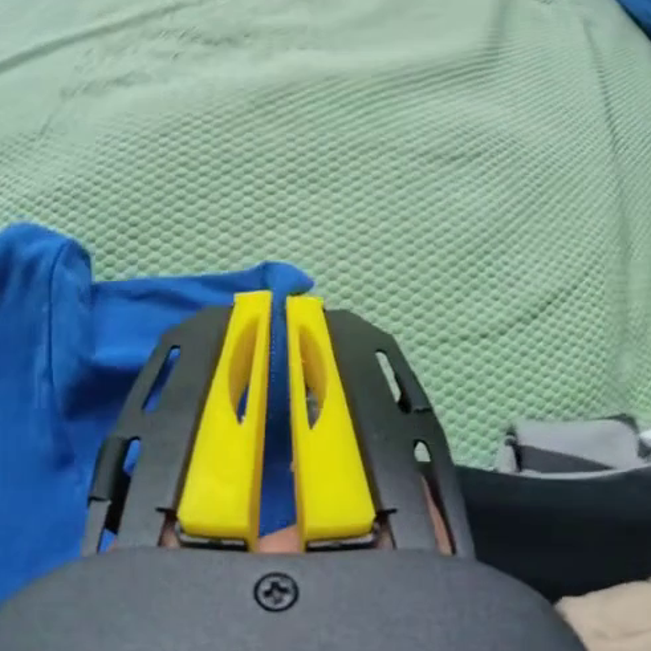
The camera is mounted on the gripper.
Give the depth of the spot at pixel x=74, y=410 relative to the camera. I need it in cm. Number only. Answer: 15
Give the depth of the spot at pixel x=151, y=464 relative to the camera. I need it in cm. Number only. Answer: 7
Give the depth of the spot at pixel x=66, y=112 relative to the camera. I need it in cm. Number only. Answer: 20
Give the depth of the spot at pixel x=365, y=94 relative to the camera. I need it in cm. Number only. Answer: 23
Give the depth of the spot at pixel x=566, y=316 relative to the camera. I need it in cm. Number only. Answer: 21
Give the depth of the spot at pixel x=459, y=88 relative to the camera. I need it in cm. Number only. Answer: 25
